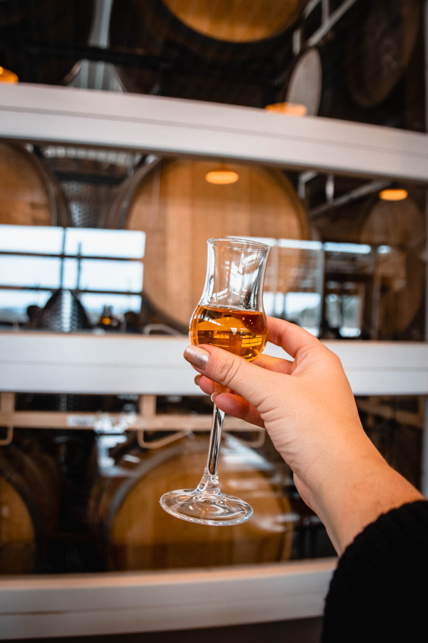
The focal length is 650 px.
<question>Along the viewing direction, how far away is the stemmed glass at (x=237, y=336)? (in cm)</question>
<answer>Roughly 40.6 cm.</answer>
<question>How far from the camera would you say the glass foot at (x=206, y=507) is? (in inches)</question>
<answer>Roughly 16.0 in.</answer>
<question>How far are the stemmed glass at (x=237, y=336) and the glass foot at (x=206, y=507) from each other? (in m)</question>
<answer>Roughly 0.109 m.</answer>
